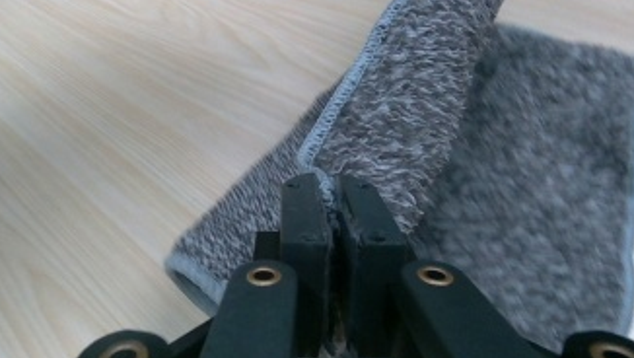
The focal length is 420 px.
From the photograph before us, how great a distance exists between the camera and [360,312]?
8.1 cm

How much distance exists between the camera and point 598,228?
0.19m

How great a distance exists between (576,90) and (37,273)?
288 mm

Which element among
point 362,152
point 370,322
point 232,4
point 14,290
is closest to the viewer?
point 370,322

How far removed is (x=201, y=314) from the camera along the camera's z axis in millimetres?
168

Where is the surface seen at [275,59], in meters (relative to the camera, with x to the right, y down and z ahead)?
(-0.028, -0.078, 0.275)

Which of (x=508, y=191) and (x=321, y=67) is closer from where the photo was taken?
(x=508, y=191)

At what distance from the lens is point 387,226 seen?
3.32 inches

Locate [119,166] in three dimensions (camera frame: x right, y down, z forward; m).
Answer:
(-0.105, -0.007, 0.218)

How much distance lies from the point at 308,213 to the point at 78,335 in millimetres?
128

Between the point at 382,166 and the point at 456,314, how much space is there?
82 mm

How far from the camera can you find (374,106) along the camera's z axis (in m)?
0.17

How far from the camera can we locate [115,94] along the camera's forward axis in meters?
0.26

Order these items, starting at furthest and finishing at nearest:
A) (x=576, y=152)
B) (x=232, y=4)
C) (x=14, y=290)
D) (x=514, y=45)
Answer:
1. (x=232, y=4)
2. (x=514, y=45)
3. (x=576, y=152)
4. (x=14, y=290)

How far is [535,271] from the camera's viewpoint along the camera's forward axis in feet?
0.59

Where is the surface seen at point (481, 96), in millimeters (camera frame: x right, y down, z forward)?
(89, -45, 238)

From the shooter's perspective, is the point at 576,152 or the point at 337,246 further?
the point at 576,152

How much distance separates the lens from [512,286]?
175 millimetres

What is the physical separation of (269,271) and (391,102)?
109 millimetres

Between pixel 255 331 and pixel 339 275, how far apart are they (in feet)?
0.11

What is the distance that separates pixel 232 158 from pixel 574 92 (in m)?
0.19

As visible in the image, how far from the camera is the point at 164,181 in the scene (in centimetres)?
21.1

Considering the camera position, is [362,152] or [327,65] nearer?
[362,152]
